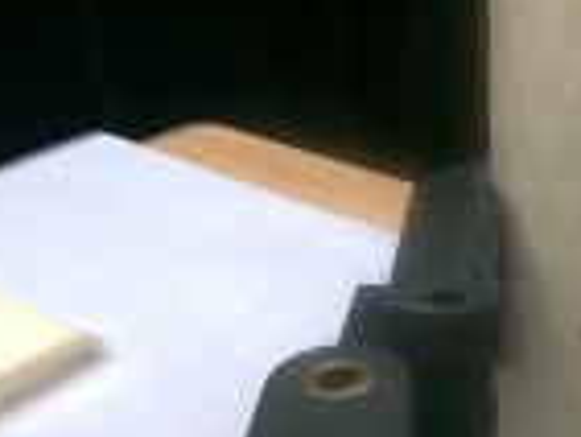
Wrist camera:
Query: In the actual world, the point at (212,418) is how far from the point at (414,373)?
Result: Approximately 355mm.
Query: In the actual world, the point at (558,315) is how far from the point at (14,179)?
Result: Approximately 612mm.
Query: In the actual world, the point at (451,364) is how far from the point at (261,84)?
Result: Approximately 1614mm.
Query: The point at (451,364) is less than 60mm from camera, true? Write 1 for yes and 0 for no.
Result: 0
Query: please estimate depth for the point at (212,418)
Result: Approximately 420mm.
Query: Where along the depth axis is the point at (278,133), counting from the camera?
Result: Approximately 1704mm.
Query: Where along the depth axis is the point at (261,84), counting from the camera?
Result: Approximately 1669mm.
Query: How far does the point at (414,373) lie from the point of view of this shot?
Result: Approximately 76mm.
